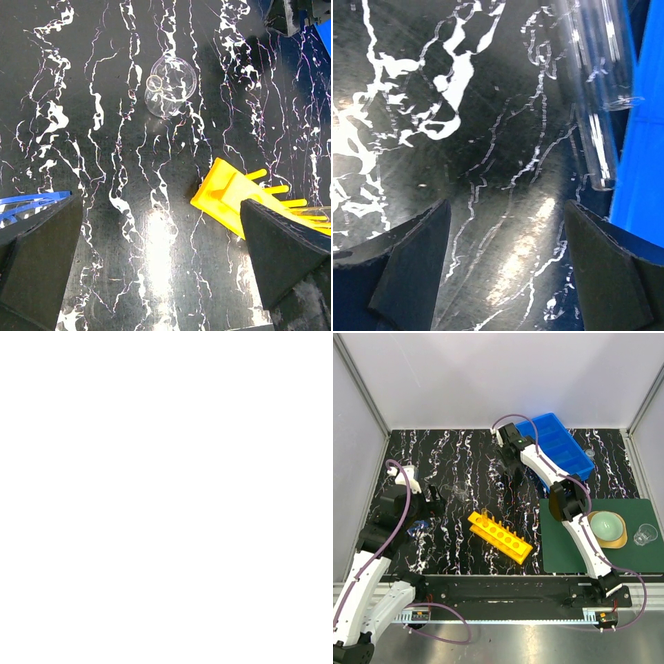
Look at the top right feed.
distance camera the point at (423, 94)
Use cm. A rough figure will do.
15
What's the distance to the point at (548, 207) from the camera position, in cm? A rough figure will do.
18
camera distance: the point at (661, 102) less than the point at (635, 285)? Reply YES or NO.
NO
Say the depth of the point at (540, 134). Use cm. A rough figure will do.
17
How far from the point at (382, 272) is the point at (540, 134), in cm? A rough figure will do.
12
